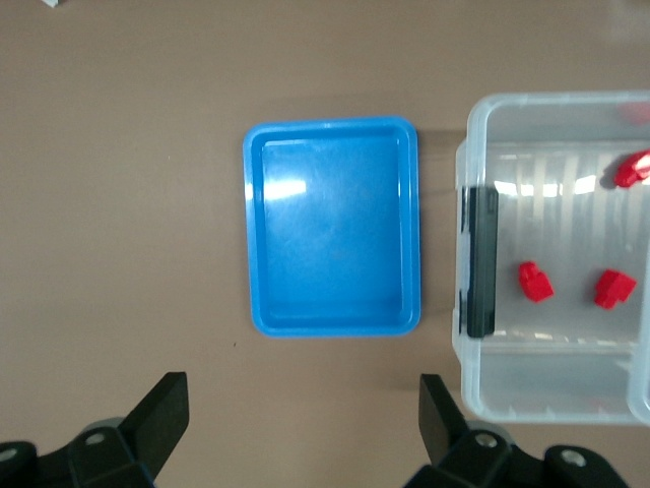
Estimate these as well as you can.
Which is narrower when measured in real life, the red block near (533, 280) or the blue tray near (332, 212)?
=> red block
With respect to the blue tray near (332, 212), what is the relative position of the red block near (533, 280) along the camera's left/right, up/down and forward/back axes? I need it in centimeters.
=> 29.9 to the right, then 10.3 down, then 4.5 back
